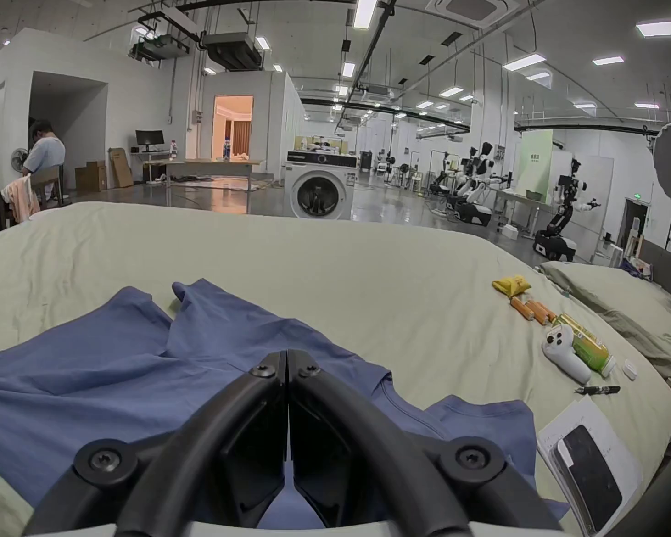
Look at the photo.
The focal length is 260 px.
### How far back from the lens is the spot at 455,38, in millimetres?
5232

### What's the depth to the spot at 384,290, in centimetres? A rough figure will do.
54

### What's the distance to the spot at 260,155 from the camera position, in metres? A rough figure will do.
6.22

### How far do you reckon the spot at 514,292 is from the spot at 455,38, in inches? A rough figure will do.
348

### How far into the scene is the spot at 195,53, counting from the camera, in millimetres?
4321

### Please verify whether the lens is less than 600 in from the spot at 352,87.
yes

